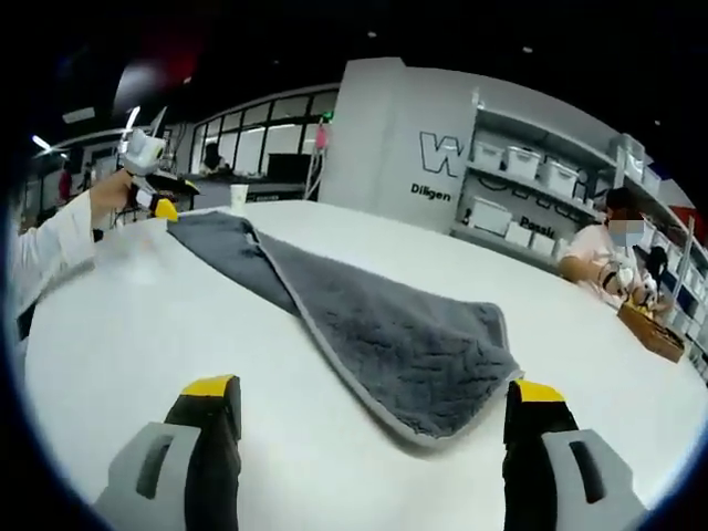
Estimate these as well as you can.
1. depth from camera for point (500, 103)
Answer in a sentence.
Measured from the camera, point (500, 103) is 69.3 inches away.
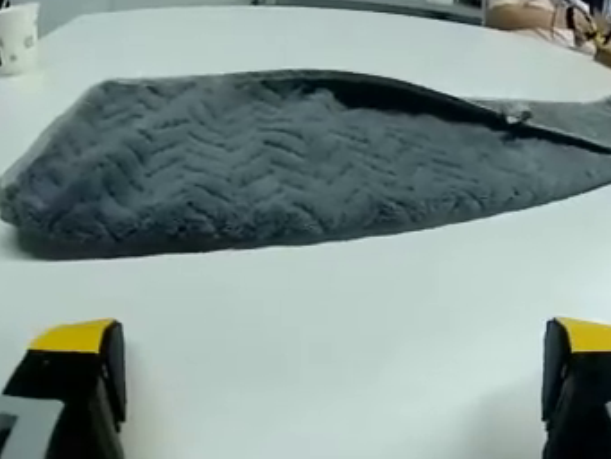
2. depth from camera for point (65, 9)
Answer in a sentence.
Measured from the camera, point (65, 9) is 66.8 inches away.
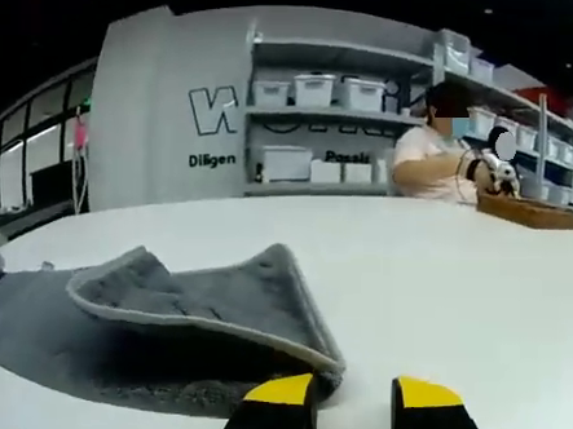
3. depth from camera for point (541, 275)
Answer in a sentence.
Measured from the camera, point (541, 275) is 8.6 inches away.
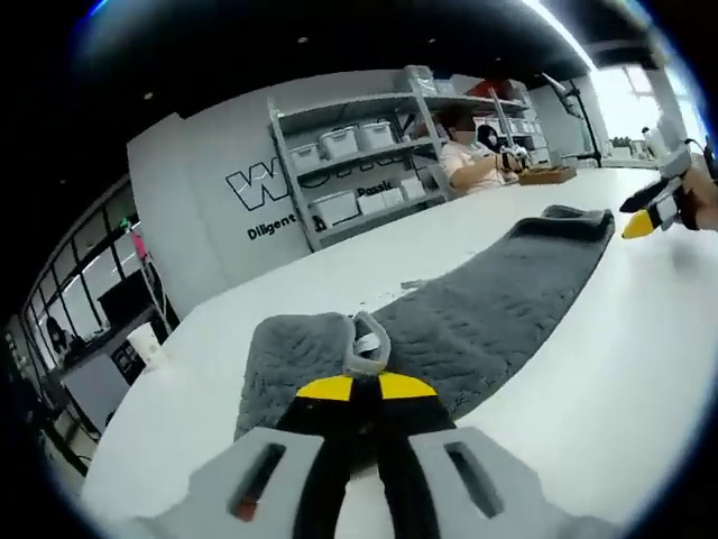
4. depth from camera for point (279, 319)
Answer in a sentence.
Measured from the camera, point (279, 319) is 9.4 inches away.
